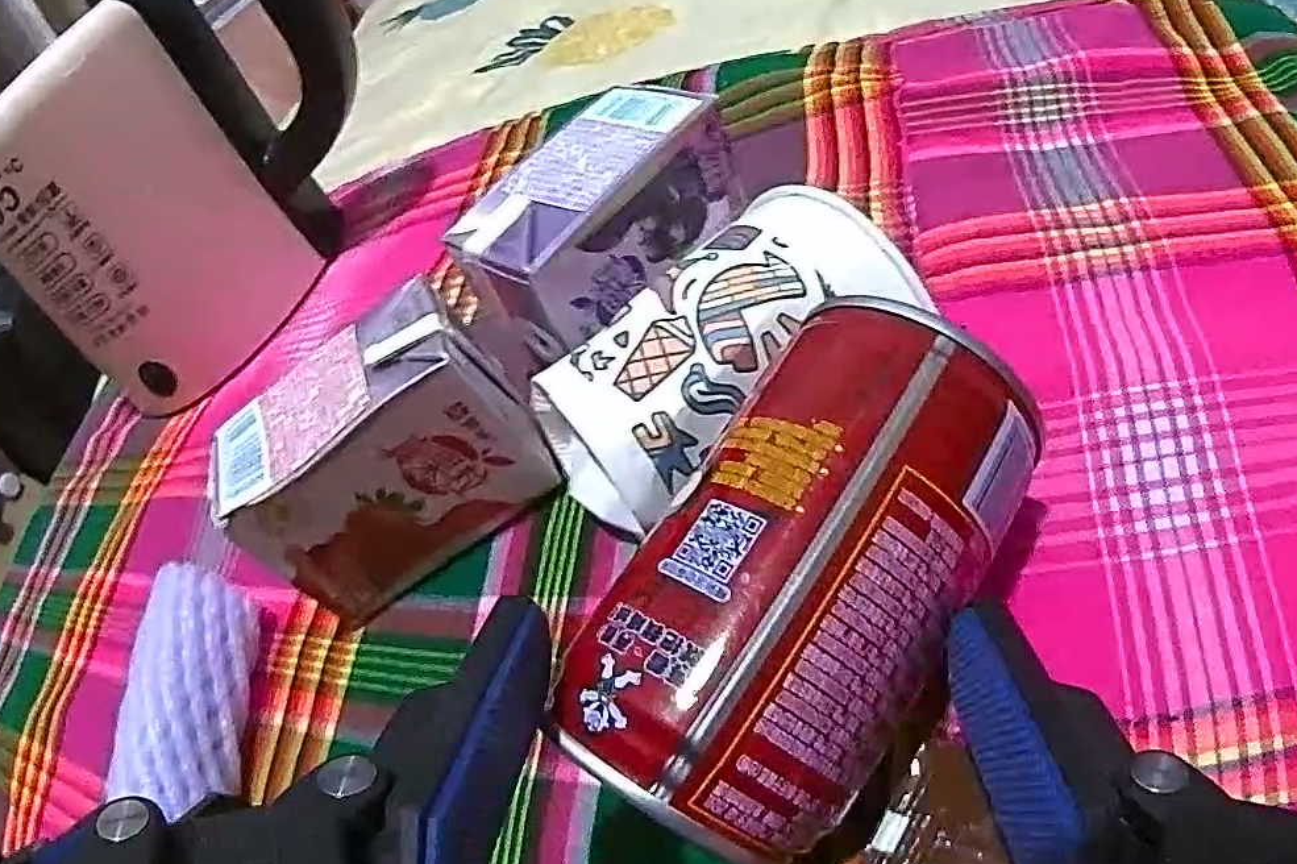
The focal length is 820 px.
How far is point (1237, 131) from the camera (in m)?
0.200
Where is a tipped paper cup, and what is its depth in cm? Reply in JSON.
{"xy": [710, 347], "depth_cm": 16.4}
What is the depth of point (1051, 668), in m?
0.133
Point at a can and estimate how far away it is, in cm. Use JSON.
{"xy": [809, 584], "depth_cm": 10.8}
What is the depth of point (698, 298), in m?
0.169
